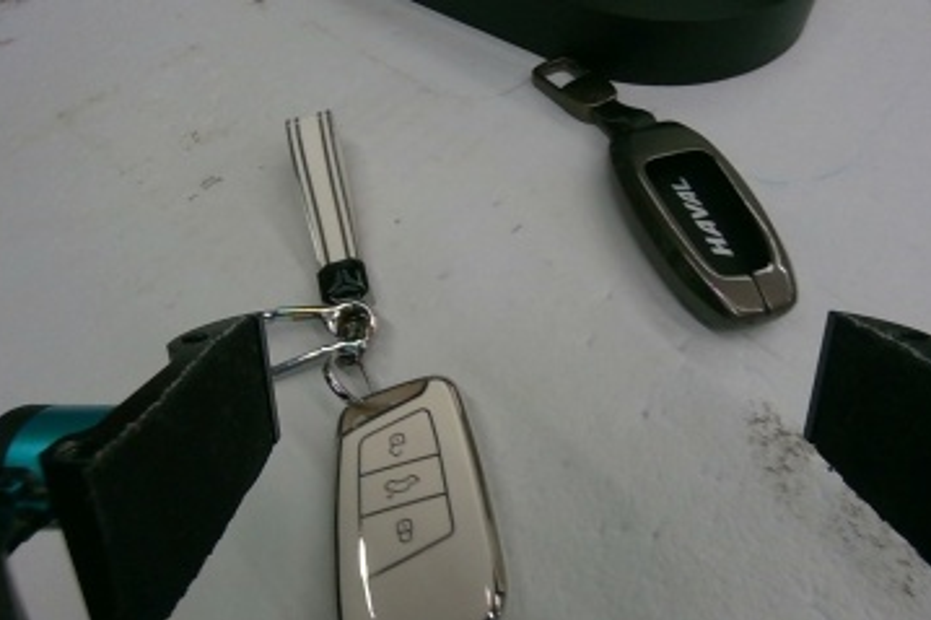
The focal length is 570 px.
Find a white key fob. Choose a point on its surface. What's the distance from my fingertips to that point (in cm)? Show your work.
Where the fingertips would meet: pixel (523, 343), depth ≈ 11.2 cm
White key fob: pixel (421, 551), depth ≈ 12.9 cm
Ahead = object depth - fingertip depth = 12.9 - 11.2 = 1.7 cm
Right of the fingertips ≈ -2.2 cm
Down from the fingertips ≈ 4.8 cm
Straight-line distance = sqrt(ahead^2 + right^2 + down^2) = sqrt(1.7^2 + (-2.2)^2 + 4.8^2) = 5.5 cm
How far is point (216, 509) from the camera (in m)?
0.075
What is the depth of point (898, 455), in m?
0.076
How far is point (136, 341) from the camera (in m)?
0.186
